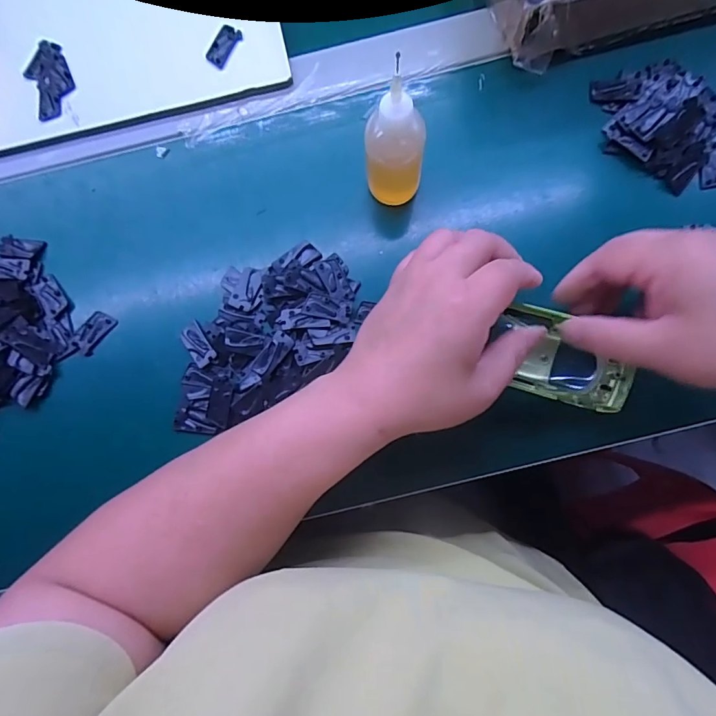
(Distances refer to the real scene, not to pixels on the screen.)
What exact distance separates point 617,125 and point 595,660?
33.7 centimetres

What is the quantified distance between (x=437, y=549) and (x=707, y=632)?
0.416m

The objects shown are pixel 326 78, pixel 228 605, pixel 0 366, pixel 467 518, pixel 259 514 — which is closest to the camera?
pixel 228 605

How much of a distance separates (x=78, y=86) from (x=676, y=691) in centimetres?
53.2

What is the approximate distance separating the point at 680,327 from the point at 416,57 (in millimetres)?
273

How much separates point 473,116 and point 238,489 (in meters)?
0.312

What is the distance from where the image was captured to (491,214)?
341mm

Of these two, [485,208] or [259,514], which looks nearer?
[259,514]

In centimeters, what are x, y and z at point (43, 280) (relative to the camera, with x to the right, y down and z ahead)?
(-23.5, -5.8, 34.4)

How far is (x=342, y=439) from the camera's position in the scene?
0.254m

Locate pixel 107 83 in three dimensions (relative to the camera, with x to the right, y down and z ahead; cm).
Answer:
(-20.5, -22.4, 37.7)

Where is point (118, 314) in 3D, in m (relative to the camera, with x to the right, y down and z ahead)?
(-0.177, -0.032, 0.342)

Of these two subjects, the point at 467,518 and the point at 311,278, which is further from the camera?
the point at 467,518

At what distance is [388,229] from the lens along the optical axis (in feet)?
1.131

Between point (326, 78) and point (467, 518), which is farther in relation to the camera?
point (467, 518)

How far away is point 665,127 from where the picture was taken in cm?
32.0

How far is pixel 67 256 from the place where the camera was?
347 millimetres

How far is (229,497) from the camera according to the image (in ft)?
0.823

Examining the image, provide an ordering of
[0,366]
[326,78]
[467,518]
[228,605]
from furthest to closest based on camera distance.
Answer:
[467,518] > [326,78] > [0,366] > [228,605]

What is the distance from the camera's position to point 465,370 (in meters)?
0.250

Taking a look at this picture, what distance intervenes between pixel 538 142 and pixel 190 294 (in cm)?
28.5

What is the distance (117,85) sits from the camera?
37.6cm

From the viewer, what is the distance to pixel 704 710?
18.4 centimetres
